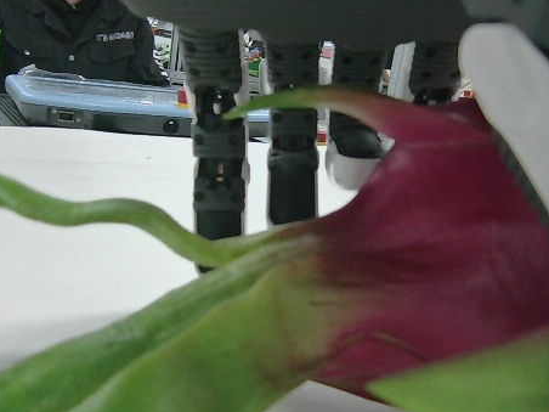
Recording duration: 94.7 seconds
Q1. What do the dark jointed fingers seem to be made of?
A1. Hard plastic or metal

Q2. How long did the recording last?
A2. 94.7 seconds

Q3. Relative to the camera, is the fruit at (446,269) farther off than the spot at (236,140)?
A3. no

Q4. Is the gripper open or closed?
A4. The gripper looks open, with its fingers extended straight.

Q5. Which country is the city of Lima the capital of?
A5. Peru

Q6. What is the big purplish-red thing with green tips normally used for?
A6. Eating, as a fruit

